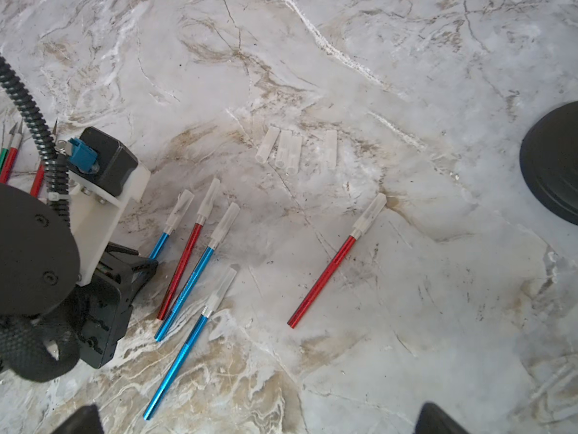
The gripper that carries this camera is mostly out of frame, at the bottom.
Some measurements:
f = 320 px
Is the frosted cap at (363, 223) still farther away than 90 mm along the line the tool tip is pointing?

Yes.

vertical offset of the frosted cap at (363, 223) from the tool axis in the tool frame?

Down by 32 mm.

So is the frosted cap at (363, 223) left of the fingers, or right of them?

right

